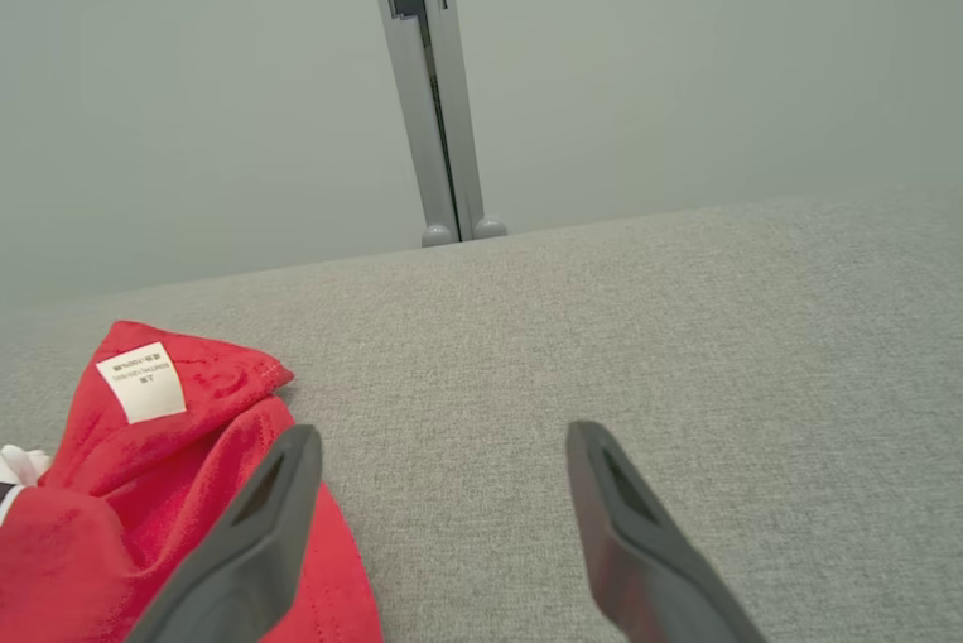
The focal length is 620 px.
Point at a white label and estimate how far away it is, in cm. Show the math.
Pixel: (138, 373)
Opposite edges: (130, 352), (154, 418)
Span in pixels = sqrt((154 - 130)**2 + (418 - 352)**2) = 70 px
Actual span ~ 2.9 cm
Depth = focal length * actual span / span in pixels = 620 * 2.9 / 70 = 25.7 cm
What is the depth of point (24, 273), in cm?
87.7
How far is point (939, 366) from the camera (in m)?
0.240
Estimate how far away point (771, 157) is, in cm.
68.9
